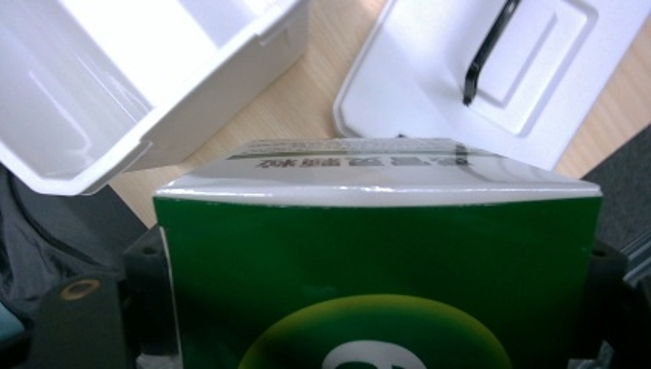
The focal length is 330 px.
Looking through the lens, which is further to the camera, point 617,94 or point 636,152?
point 636,152

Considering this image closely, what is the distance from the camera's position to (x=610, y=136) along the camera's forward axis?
283 millimetres

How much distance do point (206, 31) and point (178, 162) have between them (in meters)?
0.109

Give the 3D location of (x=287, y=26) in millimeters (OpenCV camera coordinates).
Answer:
(-20, -86, 182)

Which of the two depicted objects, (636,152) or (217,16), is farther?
(636,152)

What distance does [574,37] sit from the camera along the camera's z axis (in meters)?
0.263

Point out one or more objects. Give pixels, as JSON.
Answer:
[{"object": "carton", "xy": [376, 285]}]

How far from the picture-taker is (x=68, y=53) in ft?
0.882

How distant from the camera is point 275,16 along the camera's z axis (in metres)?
0.154

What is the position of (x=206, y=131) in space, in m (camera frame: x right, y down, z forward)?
(-0.088, -0.039, 0.248)

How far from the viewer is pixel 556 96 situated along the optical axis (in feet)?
0.871

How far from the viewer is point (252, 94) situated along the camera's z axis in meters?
0.259

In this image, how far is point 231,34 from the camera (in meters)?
0.271

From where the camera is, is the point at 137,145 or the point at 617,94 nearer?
the point at 137,145

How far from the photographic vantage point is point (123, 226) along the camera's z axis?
1.028 feet

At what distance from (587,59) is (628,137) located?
81 mm

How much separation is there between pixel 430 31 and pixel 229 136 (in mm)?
178

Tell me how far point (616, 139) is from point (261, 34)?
309mm
